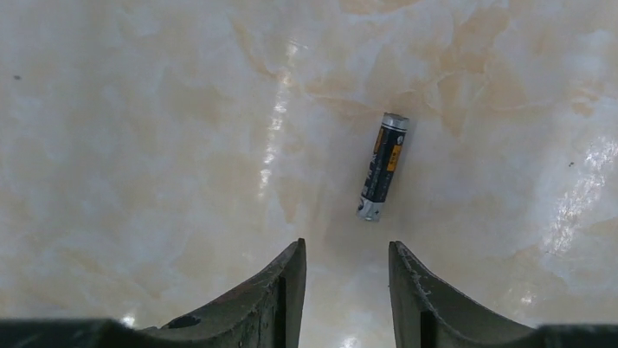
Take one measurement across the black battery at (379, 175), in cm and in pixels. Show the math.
True size ≈ 4.4 cm
Edge pixels: (367, 220), (397, 114)
Apparent size = √((397 − 367)² + (220 − 114)²) = 110 px
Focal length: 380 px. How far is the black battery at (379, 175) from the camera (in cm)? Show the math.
Distance = focal length × true size / apparent size = 380 × 4.4 / 110 = 15.2 cm
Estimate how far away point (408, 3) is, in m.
0.132
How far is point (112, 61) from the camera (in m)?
0.162
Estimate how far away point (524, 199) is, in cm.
14.2
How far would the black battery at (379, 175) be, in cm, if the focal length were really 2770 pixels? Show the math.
Distance = focal length × true size / apparent size = 2770 × 4.4 / 110 = 110.8 cm
